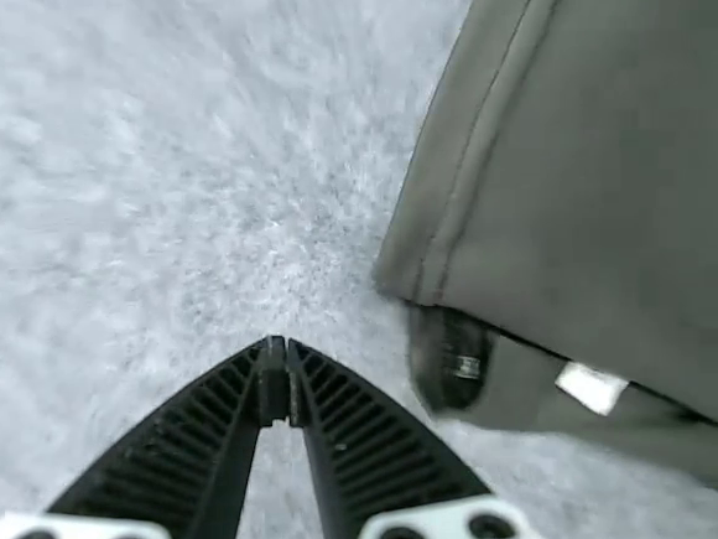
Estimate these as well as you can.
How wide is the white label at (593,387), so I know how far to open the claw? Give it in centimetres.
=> 1.1 centimetres
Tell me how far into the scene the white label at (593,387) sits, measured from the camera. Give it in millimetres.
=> 172 millimetres
